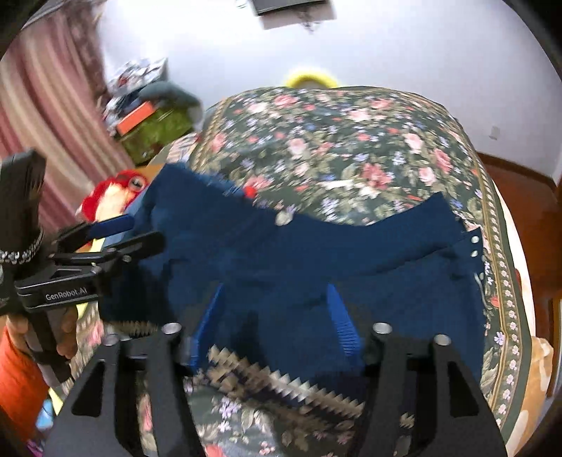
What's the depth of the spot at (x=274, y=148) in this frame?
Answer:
roughly 45.3 cm
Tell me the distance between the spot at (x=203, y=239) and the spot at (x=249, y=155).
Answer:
roughly 31.2 cm
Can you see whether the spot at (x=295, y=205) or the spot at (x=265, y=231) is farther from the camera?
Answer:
the spot at (x=295, y=205)
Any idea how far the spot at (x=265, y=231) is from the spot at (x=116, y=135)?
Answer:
roughly 171.9 cm
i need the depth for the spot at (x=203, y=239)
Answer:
roughly 20.3 cm
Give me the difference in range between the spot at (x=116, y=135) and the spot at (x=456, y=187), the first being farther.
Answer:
roughly 92.7 cm
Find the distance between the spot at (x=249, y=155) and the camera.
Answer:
roughly 45.9 cm
